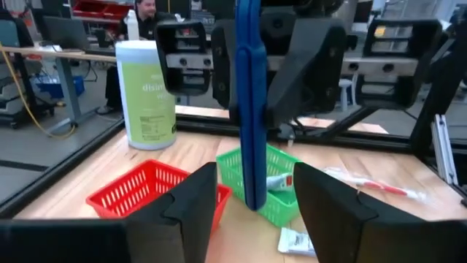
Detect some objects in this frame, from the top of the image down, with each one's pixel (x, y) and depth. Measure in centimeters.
black laptop: [66, 33]; 195.4 cm
blue storage bin: [52, 85]; 263.6 cm
disinfectant wipes canister: [149, 109]; 46.7 cm
white toothpaste tube: [283, 182]; 39.5 cm
red plastic basket: [125, 195]; 33.5 cm
green plastic basket: [280, 208]; 32.8 cm
white toothpaste tube: [293, 242]; 30.7 cm

